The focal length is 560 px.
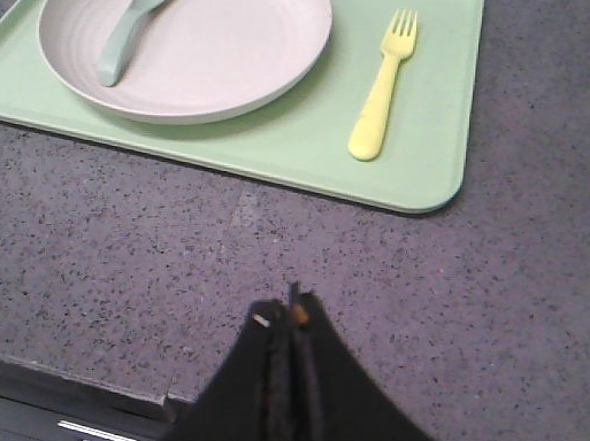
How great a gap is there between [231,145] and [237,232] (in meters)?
0.070

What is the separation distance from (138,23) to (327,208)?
0.226 m

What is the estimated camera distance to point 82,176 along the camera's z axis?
37.4 cm

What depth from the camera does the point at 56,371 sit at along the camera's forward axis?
303mm

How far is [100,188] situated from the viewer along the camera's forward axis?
1.210 feet

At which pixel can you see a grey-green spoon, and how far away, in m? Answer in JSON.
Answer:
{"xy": [138, 0], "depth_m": 0.460}

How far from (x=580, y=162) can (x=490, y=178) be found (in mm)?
64

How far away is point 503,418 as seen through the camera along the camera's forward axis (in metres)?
0.299

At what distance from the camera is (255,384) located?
82mm

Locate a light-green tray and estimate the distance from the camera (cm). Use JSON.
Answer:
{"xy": [429, 145], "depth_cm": 39.5}

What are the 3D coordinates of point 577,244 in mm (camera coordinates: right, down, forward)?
(172, 14, 356)

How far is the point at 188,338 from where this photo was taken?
1.037 feet

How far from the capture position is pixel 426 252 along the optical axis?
0.349m

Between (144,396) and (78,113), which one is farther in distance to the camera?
(78,113)

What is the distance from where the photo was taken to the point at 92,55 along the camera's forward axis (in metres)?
0.427

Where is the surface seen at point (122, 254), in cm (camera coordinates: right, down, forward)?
(-10.5, 2.1, 34.3)

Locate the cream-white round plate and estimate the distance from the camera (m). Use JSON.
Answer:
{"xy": [185, 22], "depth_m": 0.459}

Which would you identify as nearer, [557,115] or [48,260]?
[48,260]

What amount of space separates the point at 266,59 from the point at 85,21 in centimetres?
14.9

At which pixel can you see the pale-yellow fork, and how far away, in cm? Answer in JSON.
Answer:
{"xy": [383, 102], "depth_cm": 40.7}

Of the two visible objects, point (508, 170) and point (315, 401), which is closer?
point (315, 401)
